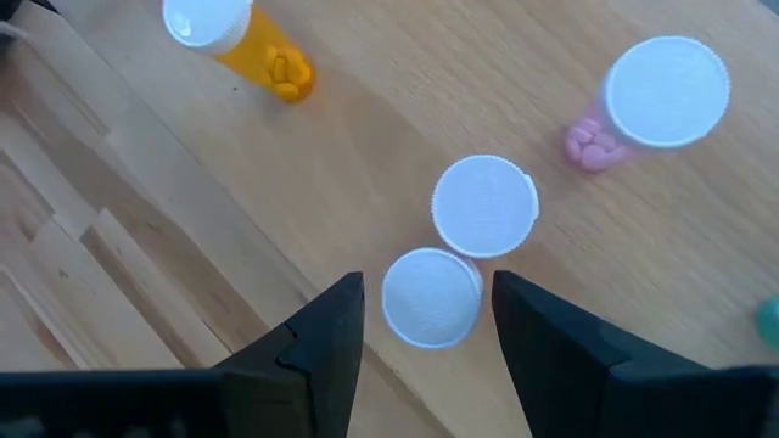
<question>If this photo were rotated a quarter turn clockwise, which part would the orange medicine bottle located at (223, 28) end up in, top or bottom?</question>
<answer>Top.</answer>
<question>Gust hitting the pink bottle located at (659, 107) on its outward-facing side: would it move right or left in the photo?</question>
<answer>Left.</answer>
<question>Which would be the incorrect pick if the instruction was 'take the one on the left in this view', the white cap located at (433, 285) or the pink bottle located at (659, 107)?</question>
<answer>The pink bottle.</answer>
<question>Which of the white cap located at (433, 285) or the orange medicine bottle located at (223, 28) would come nearer the other if slid leftward in the camera's view?</question>
<answer>The white cap.</answer>
